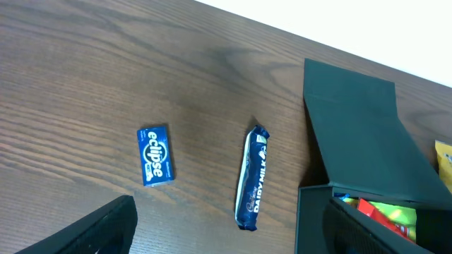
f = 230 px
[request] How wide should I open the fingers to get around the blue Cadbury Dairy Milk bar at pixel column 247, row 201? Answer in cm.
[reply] roughly 3.4 centimetres
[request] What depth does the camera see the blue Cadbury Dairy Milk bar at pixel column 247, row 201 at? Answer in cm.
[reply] 31.3 centimetres from the camera.
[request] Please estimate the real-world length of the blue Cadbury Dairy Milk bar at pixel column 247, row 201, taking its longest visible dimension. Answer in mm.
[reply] 149 millimetres end to end.
